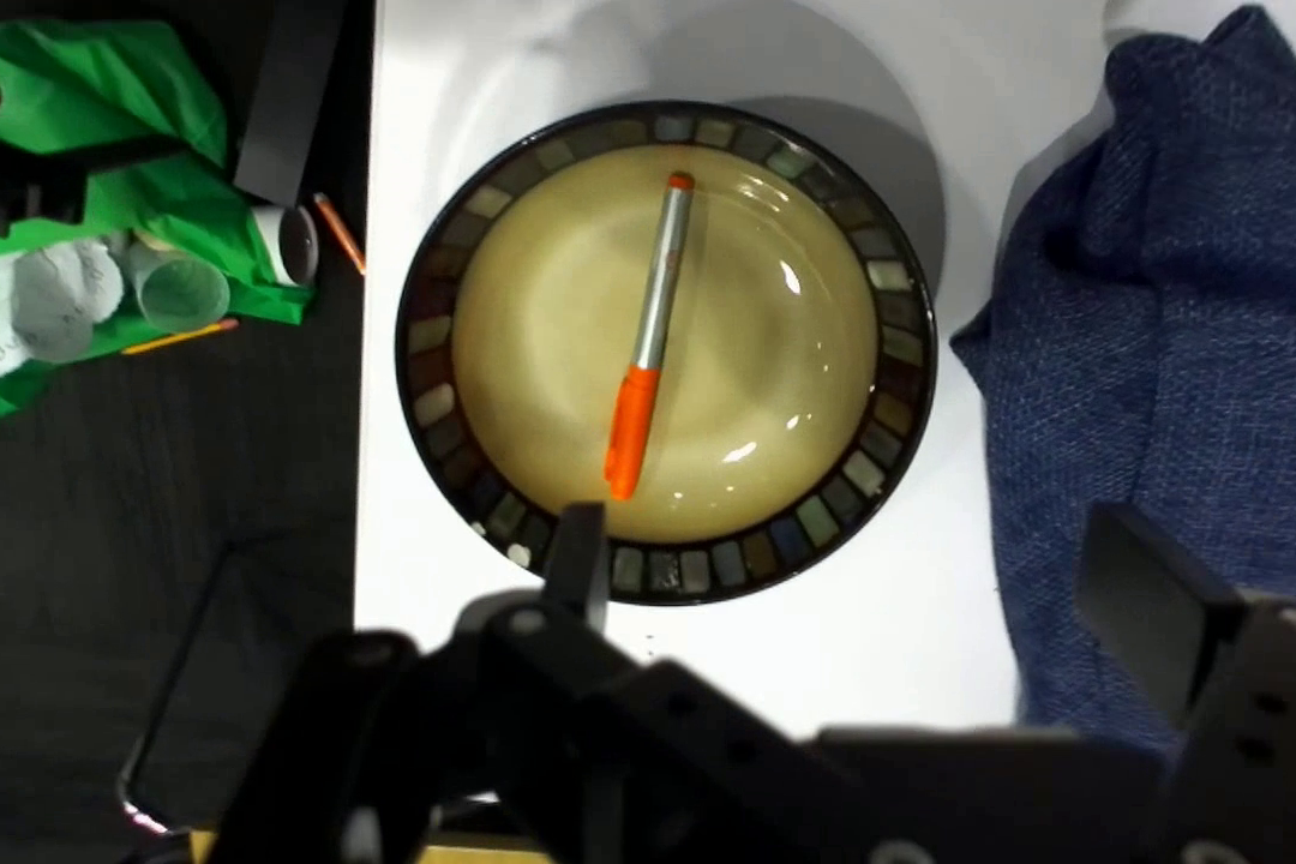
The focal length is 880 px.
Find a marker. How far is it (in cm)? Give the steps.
Pixel: (639, 388)
Opposite edges: (616, 498), (681, 173)
Apparent size = sqrt((681 - 616)^2 + (498 - 173)^2) = 331 px
Physical size ≈ 13.5 cm
Distance = focal length * physical size / apparent size = 880 * 13.5 / 331 = 35.9 cm
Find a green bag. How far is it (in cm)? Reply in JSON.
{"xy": [100, 82], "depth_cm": 84.2}
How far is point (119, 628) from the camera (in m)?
1.187
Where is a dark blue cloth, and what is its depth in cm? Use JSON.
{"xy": [1199, 343], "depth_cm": 34.4}
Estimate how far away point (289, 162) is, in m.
0.945
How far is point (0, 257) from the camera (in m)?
0.833
